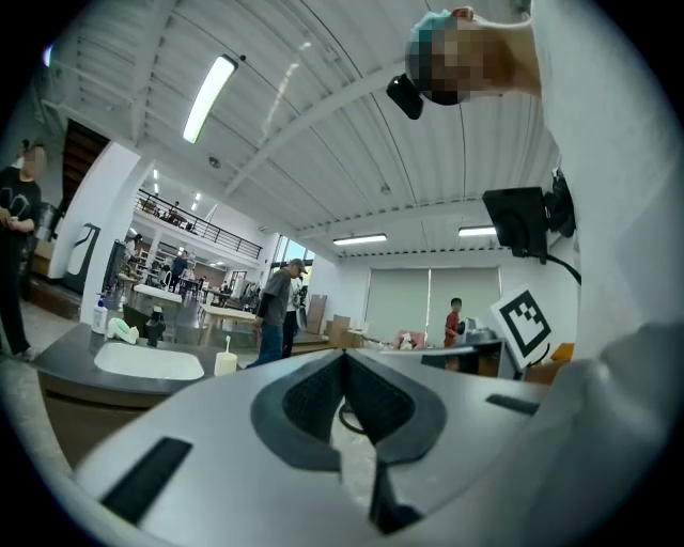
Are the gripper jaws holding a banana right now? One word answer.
No
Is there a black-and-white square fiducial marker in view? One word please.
Yes
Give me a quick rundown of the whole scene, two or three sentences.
It's a fisheye view past a dark gripper into a large indoor workspace with a white ceiling and strip lights. A dark-topped table on the left has a white pump bottle and a white tray-like surface, and several people are standing around the room. A railed upper level and more tables are visible in the background.
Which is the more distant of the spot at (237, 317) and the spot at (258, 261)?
The spot at (258, 261).
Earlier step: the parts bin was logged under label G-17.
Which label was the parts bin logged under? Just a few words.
Label G-17
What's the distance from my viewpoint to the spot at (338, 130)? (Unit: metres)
1.3 metres.
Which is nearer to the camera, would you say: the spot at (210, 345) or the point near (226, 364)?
The point near (226, 364).
